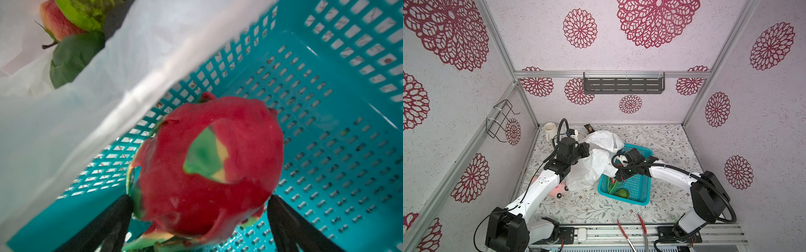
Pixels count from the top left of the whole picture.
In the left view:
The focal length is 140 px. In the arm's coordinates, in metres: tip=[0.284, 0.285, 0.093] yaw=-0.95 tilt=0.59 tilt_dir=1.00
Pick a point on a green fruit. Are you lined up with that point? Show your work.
Green fruit: at (72, 19)
Going straight down, the gripper lands at: (198, 202)
Error right in the picture ~ -0.145 m
Error up in the picture ~ 0.159 m
Picture right, in the arm's axes = (cos(yaw), sin(yaw)) = (cos(-0.95), sin(-0.95)) = (0.582, -0.813)
Picture up, in the arm's axes = (-sin(yaw), cos(yaw)) = (0.813, 0.582)
Move = error right * picture right + error up * picture up = -0.145 * (0.582, -0.813) + 0.159 * (0.813, 0.582) = (0.045, 0.210) m
Target = tip + move = (0.284, 0.285) + (0.045, 0.210) = (0.329, 0.495) m
Length of the move = sqrt(0.045**2 + 0.210**2) = 0.215 m
Lined up (within 0.02 m)? 0.215 >= 0.02, so no
